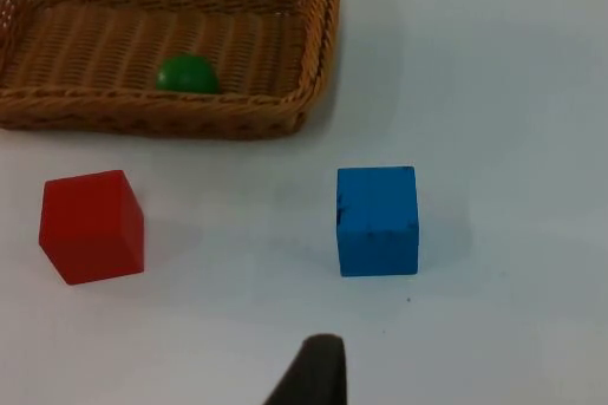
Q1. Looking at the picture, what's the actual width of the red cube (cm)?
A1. 6.8

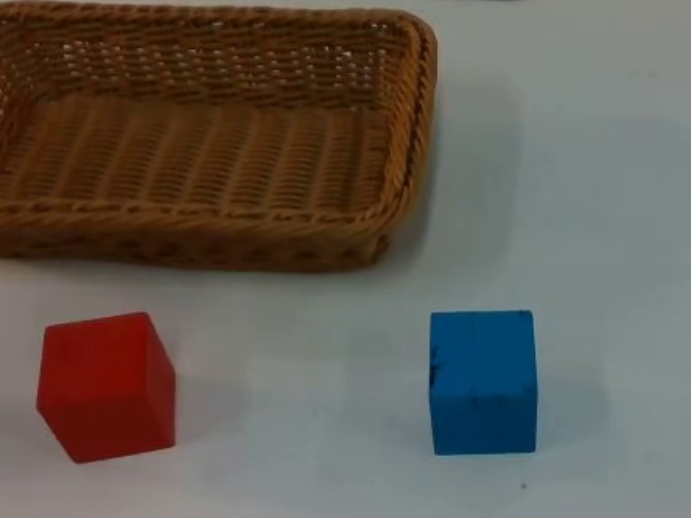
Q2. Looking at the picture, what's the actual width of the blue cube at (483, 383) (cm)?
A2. 4.8

